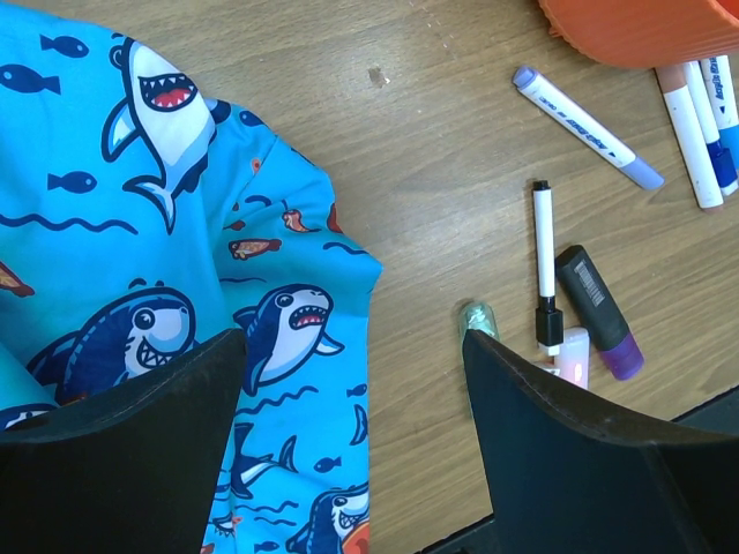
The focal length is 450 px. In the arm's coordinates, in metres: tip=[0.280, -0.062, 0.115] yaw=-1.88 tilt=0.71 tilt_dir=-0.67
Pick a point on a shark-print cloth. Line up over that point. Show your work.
Shark-print cloth: at (165, 224)
Going straight down, the gripper lands at: (314, 290)
Offset right in the image ≈ -0.062 m
Offset up in the image ≈ 0.035 m
Image right, in the arm's axes = (cos(yaw), sin(yaw)) = (cos(-1.88), sin(-1.88)) = (-0.304, -0.953)
Image up, in the arm's axes = (-sin(yaw), cos(yaw)) = (0.953, -0.304)
Move = offset right · image right + offset up · image up = -0.062 · (-0.304, -0.953) + 0.035 · (0.953, -0.304) = (0.052, 0.048) m
Goal = tip + move = (0.280, -0.062) + (0.052, 0.048) = (0.332, -0.014) m
Distance to move = √(0.052² + 0.048²) = 0.071 m
Lined up before the move (within 0.02 m)? 0.071 ≥ 0.02, so no
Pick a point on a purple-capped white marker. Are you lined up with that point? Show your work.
Purple-capped white marker: at (532, 83)
Going straight down, the gripper lands at: (314, 290)
Offset right in the image ≈ 0.121 m
Offset up in the image ≈ 0.103 m
Image right, in the arm's axes = (cos(yaw), sin(yaw)) = (cos(-1.88), sin(-1.88)) = (-0.304, -0.953)
Image up, in the arm's axes = (-sin(yaw), cos(yaw)) = (0.953, -0.304)
Move = offset right · image right + offset up · image up = 0.121 · (-0.304, -0.953) + 0.103 · (0.953, -0.304) = (0.061, -0.147) m
Goal = tip + move = (0.280, -0.062) + (0.061, -0.147) = (0.341, -0.209) m
Distance to move = √(0.061² + (-0.147)²) = 0.159 m
Lined up (within 0.02 m)? 0.159 ≥ 0.02, so no
